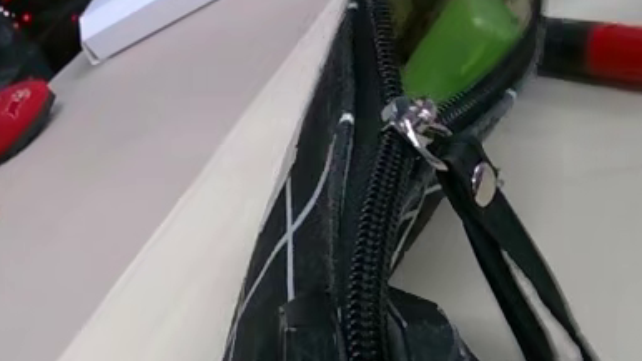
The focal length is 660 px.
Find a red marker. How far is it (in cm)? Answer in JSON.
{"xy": [632, 57], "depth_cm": 21.0}
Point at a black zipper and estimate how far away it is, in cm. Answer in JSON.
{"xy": [395, 160], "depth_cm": 9.7}
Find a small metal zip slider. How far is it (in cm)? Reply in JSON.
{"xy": [414, 118], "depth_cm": 10.3}
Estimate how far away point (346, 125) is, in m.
0.11
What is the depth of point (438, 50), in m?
0.15
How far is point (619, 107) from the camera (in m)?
0.21
